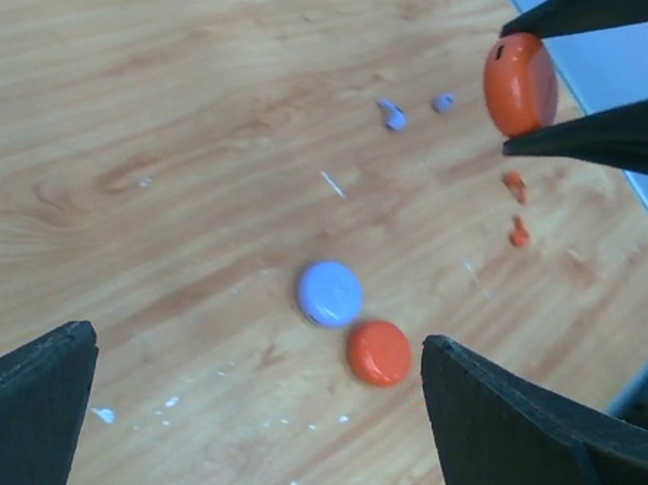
How wide do my fingers need to spread to hold the orange disc at (378, 346)?
Answer: I'd say 48 millimeters.
Camera-to-orange disc at (378, 346) range?
Answer: Close to 410 millimeters.
